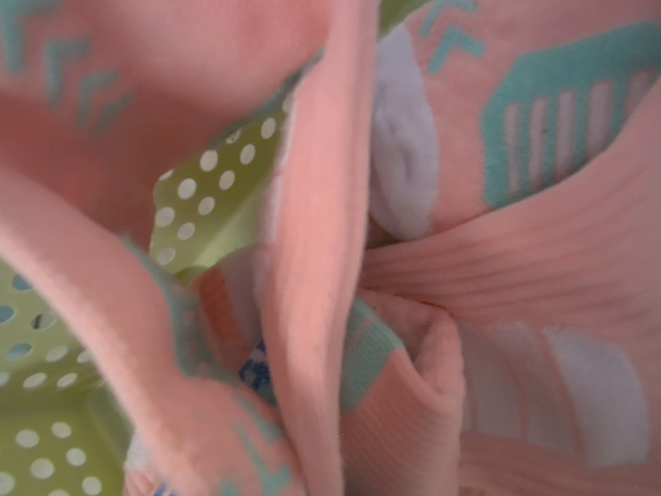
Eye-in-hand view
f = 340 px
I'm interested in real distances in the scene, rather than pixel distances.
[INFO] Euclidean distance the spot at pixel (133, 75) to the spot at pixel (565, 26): 9.8 centimeters
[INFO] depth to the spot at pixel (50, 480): 10.9 centimeters
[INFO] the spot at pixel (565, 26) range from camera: 9.2 centimeters
